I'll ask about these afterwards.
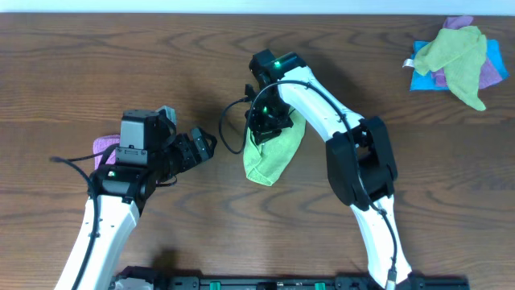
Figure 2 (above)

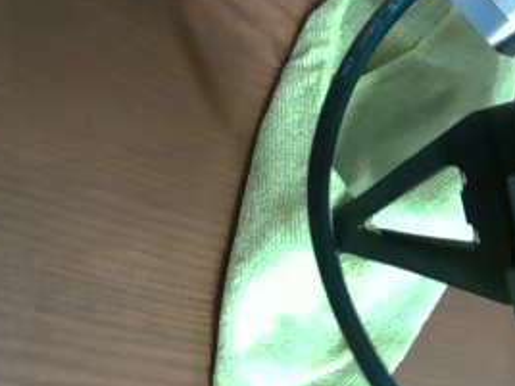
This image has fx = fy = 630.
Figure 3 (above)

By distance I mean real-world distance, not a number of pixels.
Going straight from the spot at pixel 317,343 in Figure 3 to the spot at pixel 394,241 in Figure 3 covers 3in.
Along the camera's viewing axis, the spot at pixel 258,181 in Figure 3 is 11in out.
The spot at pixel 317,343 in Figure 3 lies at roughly 11in from the camera.
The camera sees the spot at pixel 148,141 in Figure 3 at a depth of 10in.
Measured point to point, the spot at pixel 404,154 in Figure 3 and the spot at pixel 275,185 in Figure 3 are 3in apart.
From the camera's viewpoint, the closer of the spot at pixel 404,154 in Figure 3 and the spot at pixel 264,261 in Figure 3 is the spot at pixel 264,261 in Figure 3.
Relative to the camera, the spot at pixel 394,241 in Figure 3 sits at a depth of 9in.
